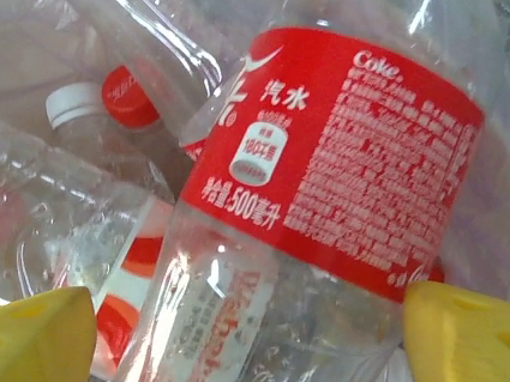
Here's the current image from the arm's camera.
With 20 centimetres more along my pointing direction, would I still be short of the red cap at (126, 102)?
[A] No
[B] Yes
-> A
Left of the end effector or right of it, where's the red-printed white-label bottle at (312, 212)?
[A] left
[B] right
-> B
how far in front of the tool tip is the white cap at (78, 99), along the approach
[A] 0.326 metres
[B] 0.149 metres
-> B
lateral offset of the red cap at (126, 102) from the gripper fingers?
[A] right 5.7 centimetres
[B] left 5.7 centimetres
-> B
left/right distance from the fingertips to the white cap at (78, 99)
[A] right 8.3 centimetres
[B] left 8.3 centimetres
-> B
